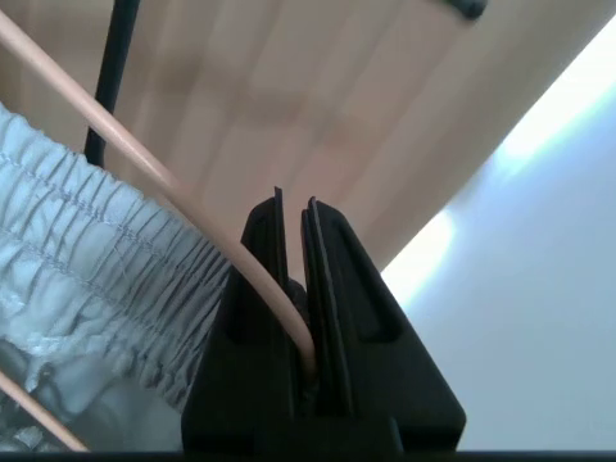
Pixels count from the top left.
Looking through the camera, the surface at (539, 177) is about 75 centimeters away.
Looking through the camera, the surface at (483, 199) is about 82 centimeters away.
Looking through the camera, the surface at (397, 166) is about 84 centimeters away.
